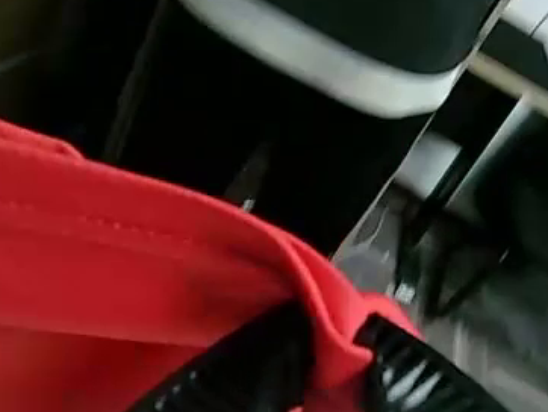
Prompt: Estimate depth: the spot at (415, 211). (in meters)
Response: 2.41 m

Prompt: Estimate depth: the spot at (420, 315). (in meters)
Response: 1.93 m

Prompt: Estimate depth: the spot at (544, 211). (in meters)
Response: 1.88 m

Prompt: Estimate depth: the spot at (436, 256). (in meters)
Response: 2.22 m

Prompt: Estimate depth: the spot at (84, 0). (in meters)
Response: 2.51 m

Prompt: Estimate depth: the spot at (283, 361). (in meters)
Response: 0.12 m

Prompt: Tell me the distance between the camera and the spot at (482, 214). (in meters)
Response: 2.14 m

